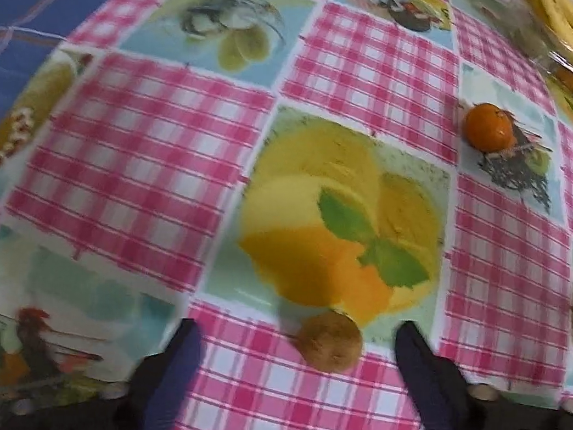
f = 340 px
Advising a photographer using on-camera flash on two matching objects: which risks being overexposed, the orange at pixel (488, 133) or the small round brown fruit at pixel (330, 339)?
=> the small round brown fruit
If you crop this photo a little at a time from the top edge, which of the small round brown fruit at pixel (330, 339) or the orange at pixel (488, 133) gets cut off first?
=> the orange
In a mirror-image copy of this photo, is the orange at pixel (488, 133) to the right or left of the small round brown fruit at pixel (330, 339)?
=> left
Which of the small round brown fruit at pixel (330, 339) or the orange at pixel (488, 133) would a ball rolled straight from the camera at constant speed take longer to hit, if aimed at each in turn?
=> the orange
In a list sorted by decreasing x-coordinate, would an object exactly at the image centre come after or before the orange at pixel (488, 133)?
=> after
